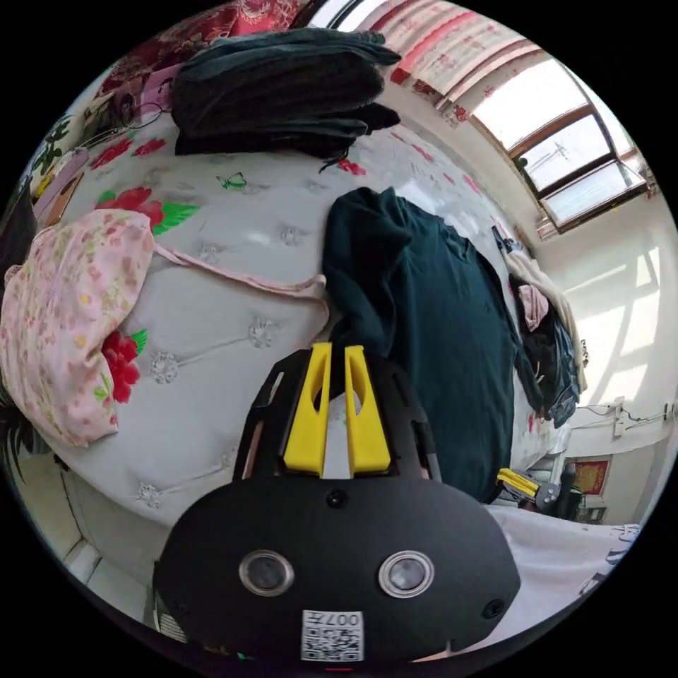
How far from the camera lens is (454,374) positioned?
33.5cm

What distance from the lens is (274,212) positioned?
0.844ft

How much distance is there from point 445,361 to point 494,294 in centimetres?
38.9

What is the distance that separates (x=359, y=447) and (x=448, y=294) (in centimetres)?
40.7

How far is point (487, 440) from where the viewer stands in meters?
0.351

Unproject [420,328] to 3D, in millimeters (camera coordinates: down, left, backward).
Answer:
(-28, -134, -321)

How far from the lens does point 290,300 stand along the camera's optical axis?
242 millimetres

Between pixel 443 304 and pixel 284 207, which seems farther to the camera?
pixel 443 304

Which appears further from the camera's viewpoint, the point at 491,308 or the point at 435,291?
the point at 491,308

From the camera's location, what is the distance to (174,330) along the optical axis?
176 millimetres

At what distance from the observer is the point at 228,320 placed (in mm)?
206

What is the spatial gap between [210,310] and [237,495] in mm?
214

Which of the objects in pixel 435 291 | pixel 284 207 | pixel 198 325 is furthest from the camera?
pixel 435 291

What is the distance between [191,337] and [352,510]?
0.228 metres

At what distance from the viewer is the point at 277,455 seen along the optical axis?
62mm

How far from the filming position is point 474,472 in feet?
1.018

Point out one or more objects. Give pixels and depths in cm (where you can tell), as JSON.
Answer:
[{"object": "pink floral cloth", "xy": [67, 317]}, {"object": "shirt", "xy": [431, 332], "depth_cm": 32.9}]

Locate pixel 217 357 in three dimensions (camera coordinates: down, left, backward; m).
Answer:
(0.013, 0.137, -0.193)
